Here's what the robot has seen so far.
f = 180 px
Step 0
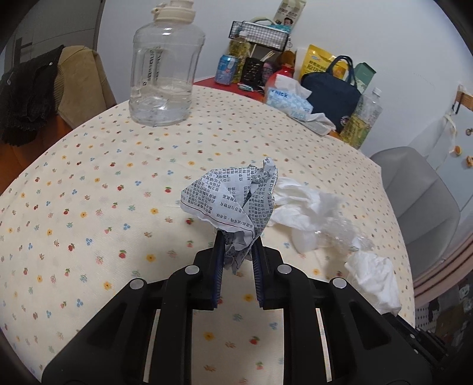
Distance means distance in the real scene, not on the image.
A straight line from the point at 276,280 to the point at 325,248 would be fifteen centimetres long.
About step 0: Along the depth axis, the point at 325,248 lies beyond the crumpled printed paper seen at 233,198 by nine centimetres.
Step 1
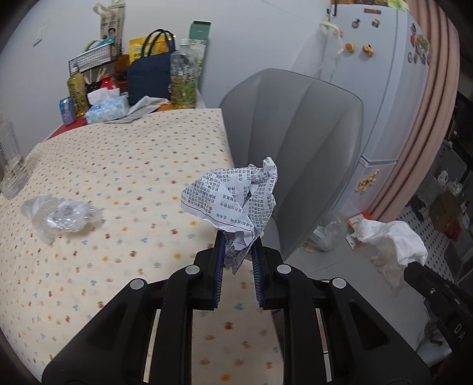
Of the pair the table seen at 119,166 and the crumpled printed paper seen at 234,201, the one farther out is the table.
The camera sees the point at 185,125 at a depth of forty-two centimetres.
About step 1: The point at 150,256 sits seventeen centimetres from the camera.
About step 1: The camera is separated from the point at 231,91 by fifty-seven centimetres.
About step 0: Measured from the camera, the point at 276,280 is seven centimetres away.
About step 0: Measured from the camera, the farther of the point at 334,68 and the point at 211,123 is the point at 334,68.
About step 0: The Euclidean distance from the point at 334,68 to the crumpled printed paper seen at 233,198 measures seventy-nine centimetres.
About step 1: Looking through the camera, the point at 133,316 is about five centimetres away.
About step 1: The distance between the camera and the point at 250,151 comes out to sixty-two centimetres.
